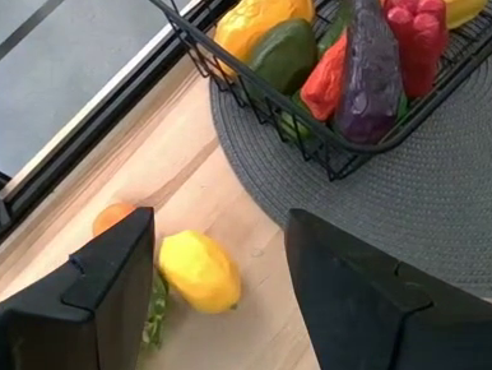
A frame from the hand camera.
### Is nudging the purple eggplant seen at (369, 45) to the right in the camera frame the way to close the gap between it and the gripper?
no

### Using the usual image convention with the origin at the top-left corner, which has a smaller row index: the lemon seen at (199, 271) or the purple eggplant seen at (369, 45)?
the purple eggplant

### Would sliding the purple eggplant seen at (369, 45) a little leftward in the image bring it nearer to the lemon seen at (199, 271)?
yes

